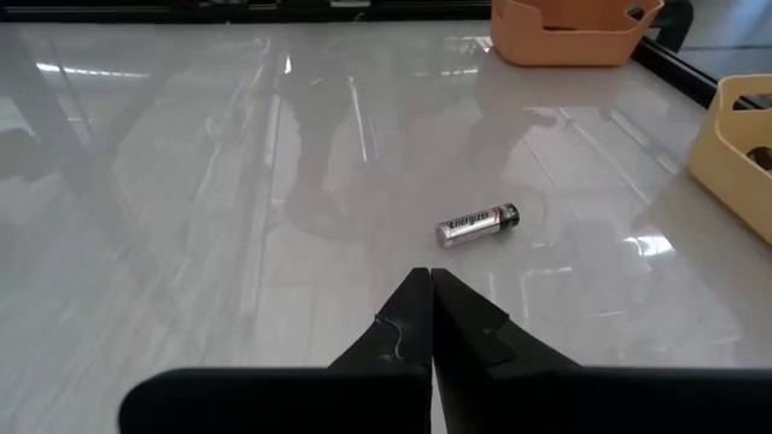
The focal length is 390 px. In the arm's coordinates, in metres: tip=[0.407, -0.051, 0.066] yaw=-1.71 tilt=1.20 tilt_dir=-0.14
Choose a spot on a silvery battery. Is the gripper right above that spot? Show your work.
Silvery battery: at (475, 226)
Spot straight below the gripper: (412, 400)
Offset right in the image ~ 0.038 m
Offset up in the image ~ 0.090 m
Image right, in the arm's axes = (cos(yaw), sin(yaw)) = (cos(-1.71), sin(-1.71)) = (-0.139, -0.990)
Image up, in the arm's axes = (-sin(yaw), cos(yaw)) = (0.990, -0.139)
Move = offset right * image right + offset up * image up = 0.038 * (-0.139, -0.990) + 0.090 * (0.990, -0.139) = (0.084, -0.050) m
Goal = tip + move = (0.407, -0.051) + (0.084, -0.050) = (0.491, -0.101) m
Distance to move = sqrt(0.084**2 + (-0.050)**2) = 0.098 m
Lined up (within 0.02 m)? 0.098 >= 0.02, so no
